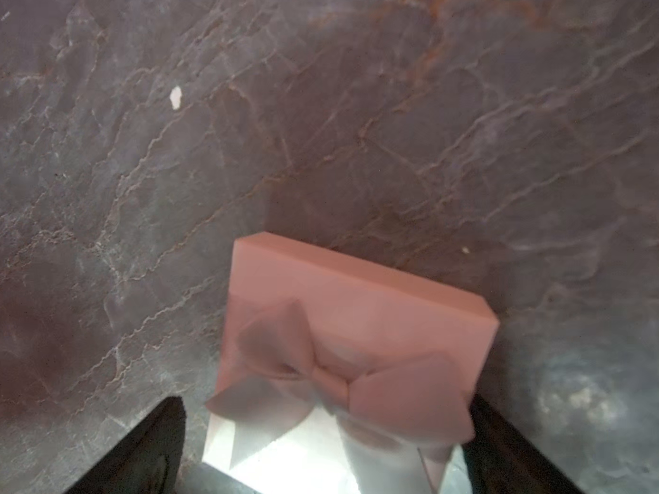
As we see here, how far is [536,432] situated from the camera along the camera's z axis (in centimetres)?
9.8

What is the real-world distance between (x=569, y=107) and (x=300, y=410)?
4.09 inches

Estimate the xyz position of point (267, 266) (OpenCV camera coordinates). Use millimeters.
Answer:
(-18, 5, 93)

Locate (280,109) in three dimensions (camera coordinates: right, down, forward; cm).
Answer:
(-1.7, -4.3, 10.5)

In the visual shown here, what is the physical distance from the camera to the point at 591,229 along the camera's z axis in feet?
0.29

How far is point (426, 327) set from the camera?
8.2cm

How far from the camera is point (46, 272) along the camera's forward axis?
0.477 feet

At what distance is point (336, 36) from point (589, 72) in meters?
0.07

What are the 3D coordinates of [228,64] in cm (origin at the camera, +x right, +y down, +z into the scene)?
(-3.5, -5.9, 10.8)

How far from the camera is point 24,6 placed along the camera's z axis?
0.13 meters

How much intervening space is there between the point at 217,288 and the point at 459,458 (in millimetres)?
98

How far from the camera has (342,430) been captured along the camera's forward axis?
8.6 centimetres

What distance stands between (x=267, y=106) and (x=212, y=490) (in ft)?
0.47

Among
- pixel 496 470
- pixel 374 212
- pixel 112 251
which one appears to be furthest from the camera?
pixel 112 251

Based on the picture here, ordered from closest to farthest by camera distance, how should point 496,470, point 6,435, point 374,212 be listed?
point 496,470 → point 374,212 → point 6,435

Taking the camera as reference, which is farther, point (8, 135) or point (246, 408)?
point (8, 135)

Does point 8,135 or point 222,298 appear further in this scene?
point 8,135

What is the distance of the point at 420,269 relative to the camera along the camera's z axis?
100mm

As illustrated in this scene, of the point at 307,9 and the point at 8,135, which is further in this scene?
the point at 8,135

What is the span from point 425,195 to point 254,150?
2.33 inches

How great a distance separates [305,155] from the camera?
10.5cm

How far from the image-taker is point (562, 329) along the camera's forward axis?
3.64 inches

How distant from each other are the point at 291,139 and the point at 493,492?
0.11 meters
